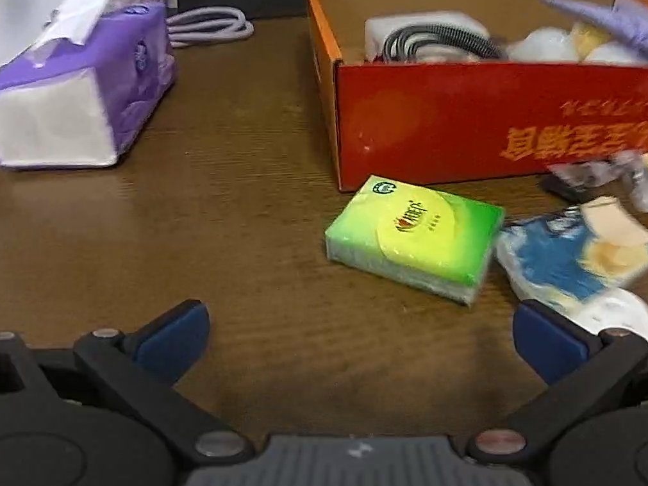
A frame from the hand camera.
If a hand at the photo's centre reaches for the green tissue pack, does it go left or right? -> Right.
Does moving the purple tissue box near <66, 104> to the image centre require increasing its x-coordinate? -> Yes.
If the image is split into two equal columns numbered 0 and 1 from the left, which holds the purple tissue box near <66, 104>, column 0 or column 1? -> Column 0.
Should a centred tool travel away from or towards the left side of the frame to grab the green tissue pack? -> Away from.
